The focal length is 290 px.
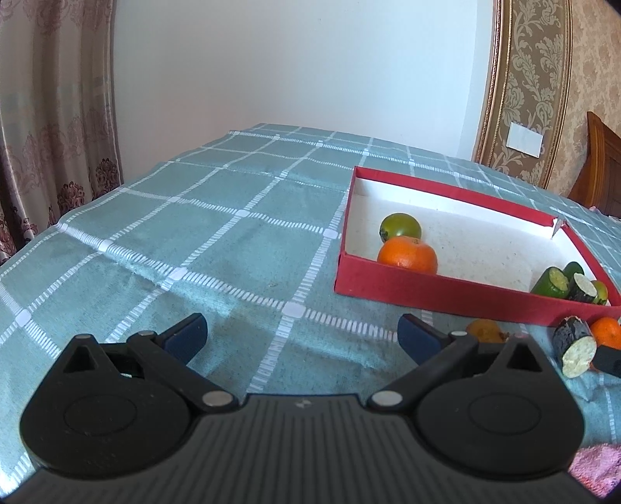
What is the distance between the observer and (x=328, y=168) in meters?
0.43

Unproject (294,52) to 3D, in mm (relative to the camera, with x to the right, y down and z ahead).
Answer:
(-26, -574, 719)

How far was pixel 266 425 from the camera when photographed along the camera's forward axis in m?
0.05

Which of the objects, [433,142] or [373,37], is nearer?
[373,37]

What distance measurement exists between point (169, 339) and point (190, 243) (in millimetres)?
148

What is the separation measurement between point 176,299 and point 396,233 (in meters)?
0.17

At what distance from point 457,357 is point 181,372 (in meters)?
0.08

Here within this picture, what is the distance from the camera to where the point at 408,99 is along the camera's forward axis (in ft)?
2.56

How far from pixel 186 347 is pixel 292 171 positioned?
31.8 cm

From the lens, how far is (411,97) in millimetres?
778

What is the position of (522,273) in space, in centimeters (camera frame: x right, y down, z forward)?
(22.7, 2.8, 23.6)

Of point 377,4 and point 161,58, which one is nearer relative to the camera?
point 377,4

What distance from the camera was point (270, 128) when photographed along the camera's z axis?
66.3cm

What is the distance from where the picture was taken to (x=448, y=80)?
2.408 ft

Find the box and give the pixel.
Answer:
(427,295)

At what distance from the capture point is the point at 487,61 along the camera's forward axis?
0.62 metres

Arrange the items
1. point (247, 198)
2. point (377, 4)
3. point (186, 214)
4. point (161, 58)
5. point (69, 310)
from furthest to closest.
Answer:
point (161, 58) → point (377, 4) → point (247, 198) → point (186, 214) → point (69, 310)

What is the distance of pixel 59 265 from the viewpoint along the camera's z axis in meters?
0.19
